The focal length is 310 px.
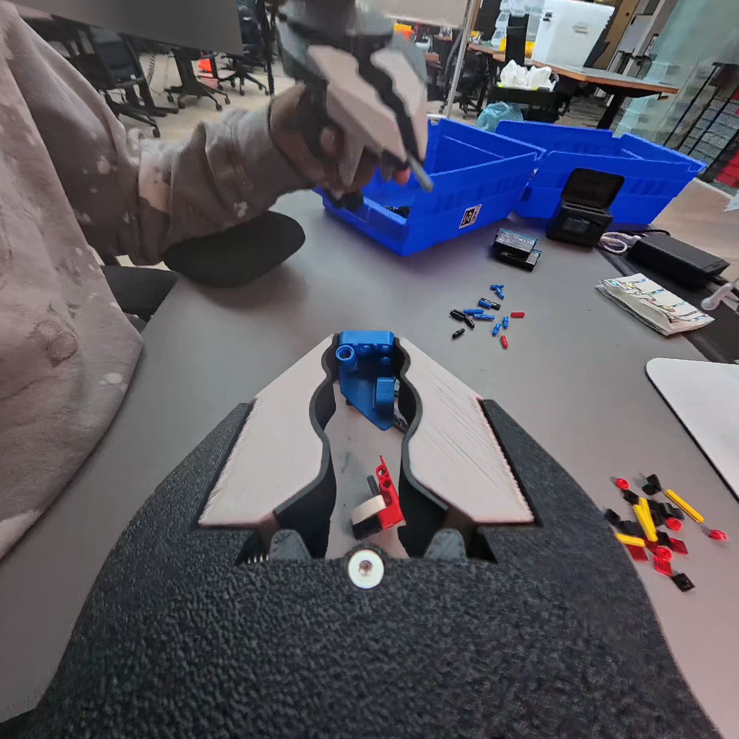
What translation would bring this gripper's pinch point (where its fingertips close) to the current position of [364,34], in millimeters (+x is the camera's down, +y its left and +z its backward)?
(-201, 3, -46)

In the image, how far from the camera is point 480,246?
460 millimetres

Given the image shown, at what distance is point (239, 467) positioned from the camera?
73mm

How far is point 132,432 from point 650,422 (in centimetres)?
41.4

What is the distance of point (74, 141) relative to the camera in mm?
276

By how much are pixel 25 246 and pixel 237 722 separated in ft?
0.91

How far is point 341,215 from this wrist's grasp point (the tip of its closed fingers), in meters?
0.39

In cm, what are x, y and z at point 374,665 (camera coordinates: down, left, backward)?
(4.0, -0.1, -4.2)

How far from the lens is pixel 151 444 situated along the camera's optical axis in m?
0.21

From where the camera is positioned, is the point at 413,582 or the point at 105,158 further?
the point at 105,158

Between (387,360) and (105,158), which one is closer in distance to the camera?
(387,360)

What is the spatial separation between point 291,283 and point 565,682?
14.36 inches

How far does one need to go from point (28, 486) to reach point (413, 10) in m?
2.60

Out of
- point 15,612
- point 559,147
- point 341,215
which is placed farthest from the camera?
point 559,147

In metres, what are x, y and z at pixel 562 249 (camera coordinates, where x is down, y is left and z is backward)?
(-0.185, -0.299, -0.479)

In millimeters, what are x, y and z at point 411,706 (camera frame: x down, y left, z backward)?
(42, -5, -39)

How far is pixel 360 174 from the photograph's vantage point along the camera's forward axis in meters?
0.26

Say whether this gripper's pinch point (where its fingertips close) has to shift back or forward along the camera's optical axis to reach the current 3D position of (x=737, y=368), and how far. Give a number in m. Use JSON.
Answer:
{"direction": "forward", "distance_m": 0.168}

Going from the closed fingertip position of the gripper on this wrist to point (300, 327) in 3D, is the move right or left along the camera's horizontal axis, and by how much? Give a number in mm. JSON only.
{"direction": "left", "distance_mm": 68}

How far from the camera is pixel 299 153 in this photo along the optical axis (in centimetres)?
26.9

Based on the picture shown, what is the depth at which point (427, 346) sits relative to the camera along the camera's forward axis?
308mm

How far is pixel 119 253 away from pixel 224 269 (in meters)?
0.16

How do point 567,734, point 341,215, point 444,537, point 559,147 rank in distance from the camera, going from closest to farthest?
point 567,734
point 444,537
point 341,215
point 559,147

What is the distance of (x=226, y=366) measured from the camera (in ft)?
0.88

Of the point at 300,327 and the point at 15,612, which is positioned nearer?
the point at 15,612

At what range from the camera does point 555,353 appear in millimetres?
318

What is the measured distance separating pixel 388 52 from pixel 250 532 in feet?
0.92
